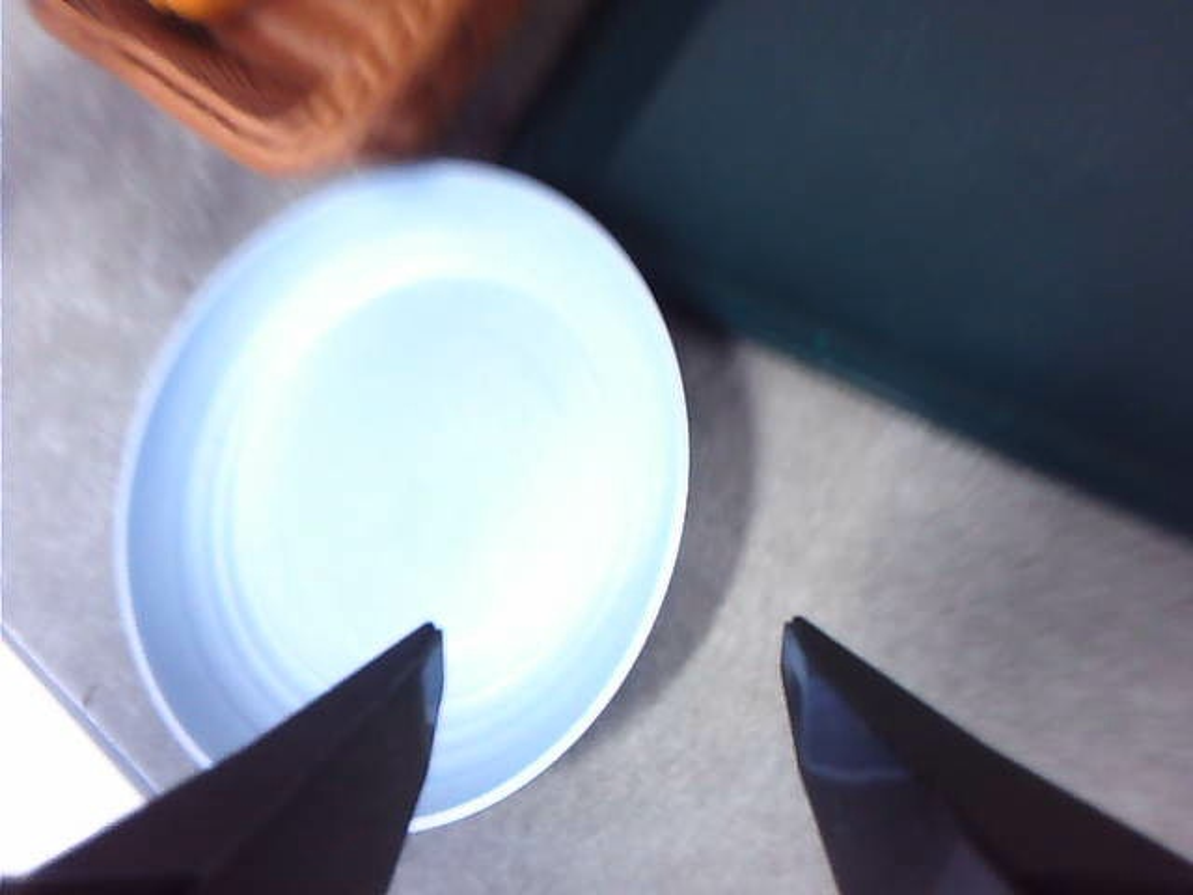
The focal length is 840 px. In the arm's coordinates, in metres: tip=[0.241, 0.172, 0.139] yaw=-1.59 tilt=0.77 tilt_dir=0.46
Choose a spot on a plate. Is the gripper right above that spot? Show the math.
Plate: at (412, 418)
Where the gripper would land: (780, 671)
Error right in the picture ≈ -0.117 m
Error up in the picture ≈ 0.081 m
Picture right, in the arm's axes = (cos(yaw), sin(yaw)) = (cos(-1.59), sin(-1.59)) = (-0.019, -1.000)
Picture up, in the arm's axes = (-sin(yaw), cos(yaw)) = (1.000, -0.019)
Move = error right * picture right + error up * picture up = -0.117 * (-0.019, -1.000) + 0.081 * (1.000, -0.019) = (0.083, 0.115) m
Target = tip + move = (0.241, 0.172) + (0.083, 0.115) = (0.324, 0.287) m
Length of the move = sqrt(0.083^2 + 0.115^2) = 0.142 m
Lined up (within 0.02 m)? 0.142 >= 0.02, so no
